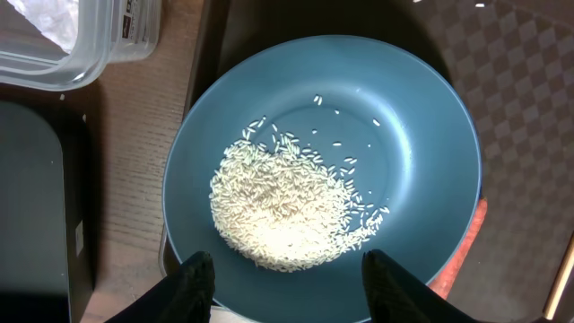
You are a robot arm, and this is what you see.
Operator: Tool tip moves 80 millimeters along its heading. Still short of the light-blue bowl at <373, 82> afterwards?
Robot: Yes.
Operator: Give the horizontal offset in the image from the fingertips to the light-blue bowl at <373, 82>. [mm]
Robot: 56 millimeters right or so.
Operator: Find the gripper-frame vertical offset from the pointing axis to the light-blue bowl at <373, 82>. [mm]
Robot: You'd move 35 millimeters up.
